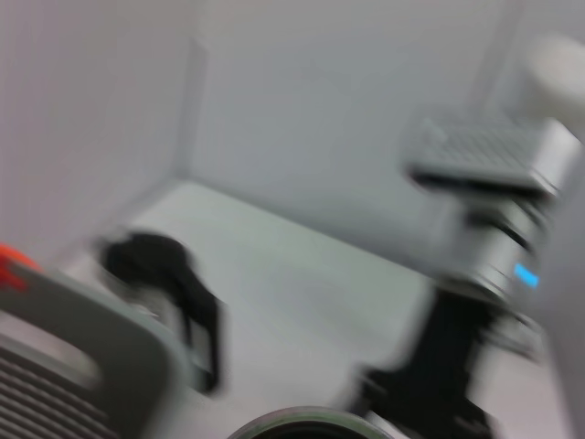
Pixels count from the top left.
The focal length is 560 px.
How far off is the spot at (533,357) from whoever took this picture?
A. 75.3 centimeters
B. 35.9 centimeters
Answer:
A.
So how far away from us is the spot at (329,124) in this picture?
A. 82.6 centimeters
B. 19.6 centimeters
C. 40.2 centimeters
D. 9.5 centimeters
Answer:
A.
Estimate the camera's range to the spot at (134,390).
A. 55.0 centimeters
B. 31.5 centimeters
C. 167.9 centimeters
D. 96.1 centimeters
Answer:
B.
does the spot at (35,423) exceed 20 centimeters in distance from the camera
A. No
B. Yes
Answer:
B.
